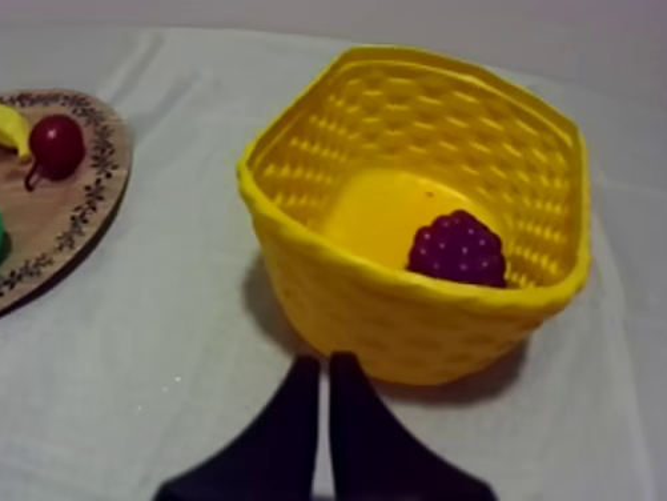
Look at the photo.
- i need the depth for point (284, 207)
- Estimated at 12.0 inches.
- depth of point (199, 220)
- 14.5 inches or so.
- Please estimate how far point (563, 408) lies from point (81, 279).
- Best guess: 12.7 inches.
- Is point (81, 279) less than 7 inches out from the lens?
- No
- Is the distance from the camera to point (563, 408) greater than the distance to point (61, 45)?
- No
- How far into the scene is point (73, 95), counting from the camera?
- It's about 17.7 inches away.
- What's the depth to point (104, 108)?
- 17.2 inches or so.
